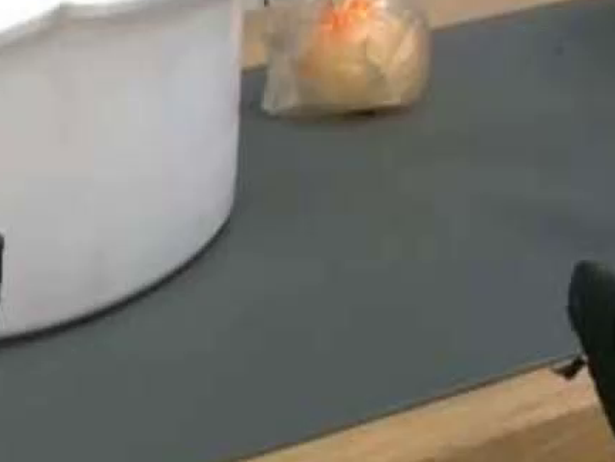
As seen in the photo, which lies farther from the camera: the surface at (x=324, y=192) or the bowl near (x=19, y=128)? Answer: The surface at (x=324, y=192).
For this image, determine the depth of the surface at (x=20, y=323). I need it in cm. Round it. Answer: 27cm.
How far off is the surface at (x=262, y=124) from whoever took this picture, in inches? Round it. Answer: 18in.
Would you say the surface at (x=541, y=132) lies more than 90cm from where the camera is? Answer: No.
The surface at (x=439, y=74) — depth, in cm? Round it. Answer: 52cm.
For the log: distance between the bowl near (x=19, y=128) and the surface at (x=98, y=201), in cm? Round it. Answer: 4cm.
